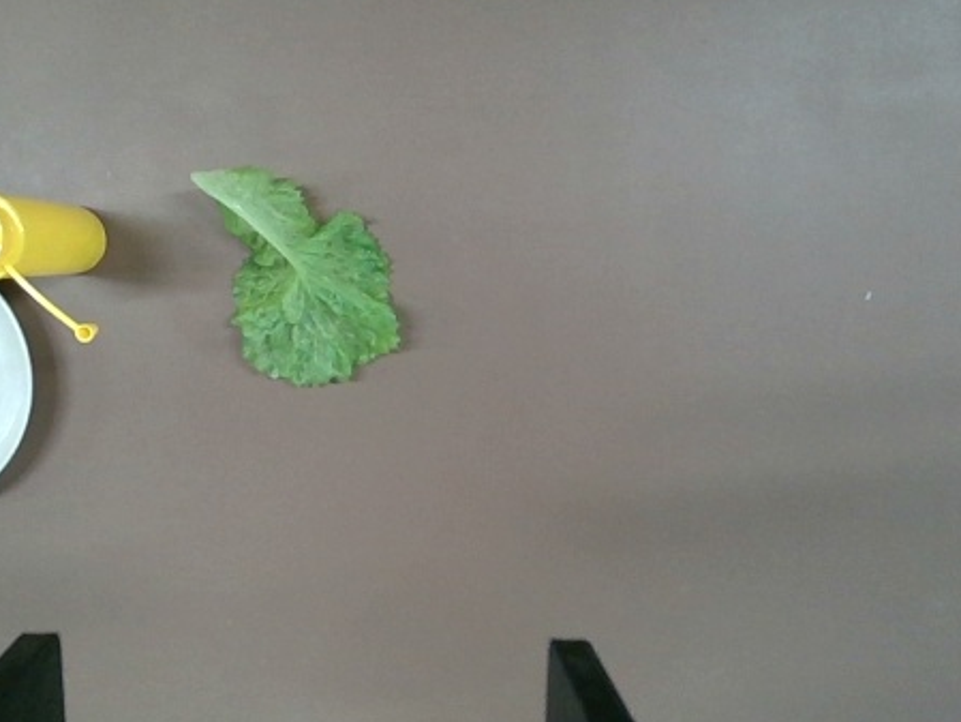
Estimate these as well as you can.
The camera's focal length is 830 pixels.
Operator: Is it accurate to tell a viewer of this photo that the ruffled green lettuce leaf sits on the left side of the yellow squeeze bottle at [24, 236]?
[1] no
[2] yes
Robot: 1
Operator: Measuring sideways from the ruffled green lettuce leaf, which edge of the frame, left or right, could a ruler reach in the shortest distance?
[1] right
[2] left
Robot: 2
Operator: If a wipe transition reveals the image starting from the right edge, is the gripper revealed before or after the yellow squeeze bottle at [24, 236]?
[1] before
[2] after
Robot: 1
